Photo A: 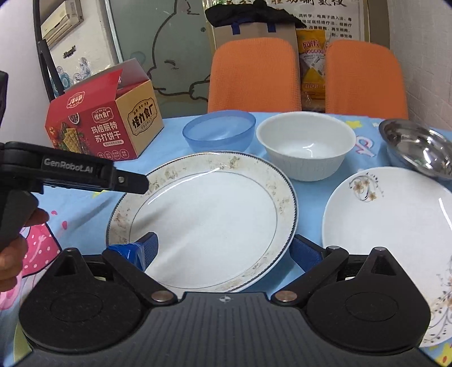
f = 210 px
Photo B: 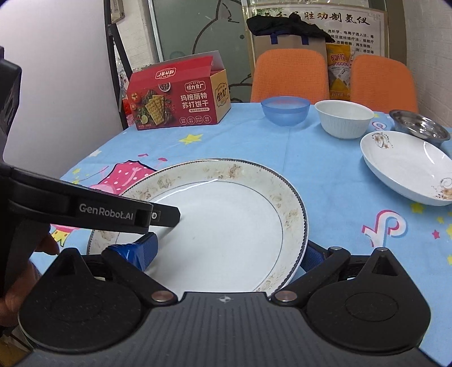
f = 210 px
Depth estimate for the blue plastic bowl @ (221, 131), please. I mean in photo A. About 33.1 centimeters
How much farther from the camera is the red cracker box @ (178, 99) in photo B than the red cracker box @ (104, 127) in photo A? 13.6 centimeters
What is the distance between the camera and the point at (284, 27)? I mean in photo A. About 80.2 centimeters
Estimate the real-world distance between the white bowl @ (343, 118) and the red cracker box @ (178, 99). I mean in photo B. About 34.0 centimeters
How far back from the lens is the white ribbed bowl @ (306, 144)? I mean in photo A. About 26.8 centimeters
